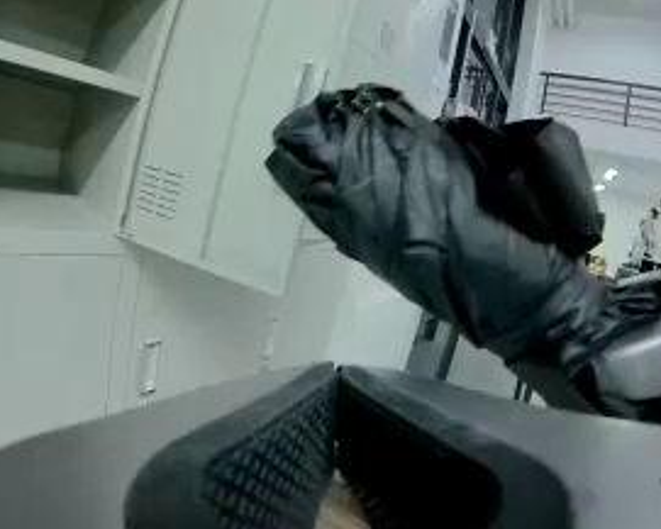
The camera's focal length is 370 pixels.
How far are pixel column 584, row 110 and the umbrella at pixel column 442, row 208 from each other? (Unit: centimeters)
686.3cm
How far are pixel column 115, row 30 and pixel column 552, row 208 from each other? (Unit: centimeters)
76.4cm
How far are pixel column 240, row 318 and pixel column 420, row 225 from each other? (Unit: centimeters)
62.3cm
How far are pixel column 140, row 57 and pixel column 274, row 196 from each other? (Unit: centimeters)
34.9cm
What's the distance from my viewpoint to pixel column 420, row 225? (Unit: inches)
5.7in
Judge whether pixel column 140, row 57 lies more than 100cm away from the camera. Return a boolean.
false
